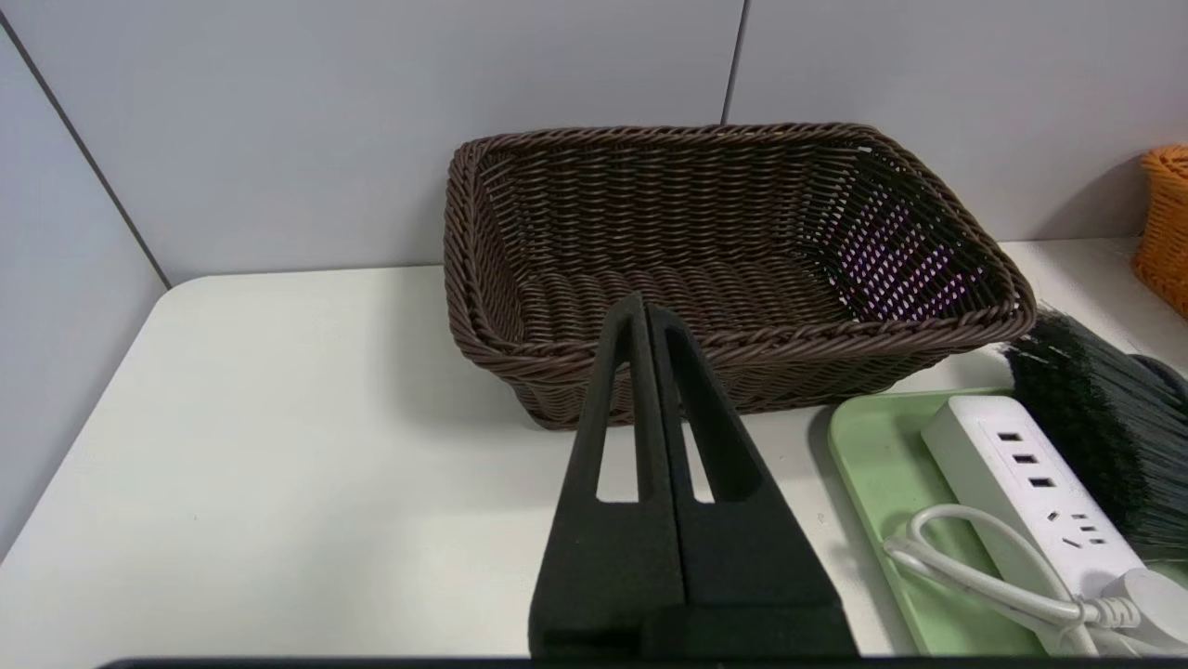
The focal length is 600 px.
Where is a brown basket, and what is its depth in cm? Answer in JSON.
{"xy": [785, 230], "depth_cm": 45.2}
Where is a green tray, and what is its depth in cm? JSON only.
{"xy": [888, 467], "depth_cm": 34.1}
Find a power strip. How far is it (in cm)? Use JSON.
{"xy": [1008, 475], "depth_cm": 30.0}
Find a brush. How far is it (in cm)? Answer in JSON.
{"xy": [1103, 396], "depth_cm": 30.9}
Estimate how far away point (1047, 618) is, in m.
0.25
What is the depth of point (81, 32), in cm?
32.3
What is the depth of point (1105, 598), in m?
0.24
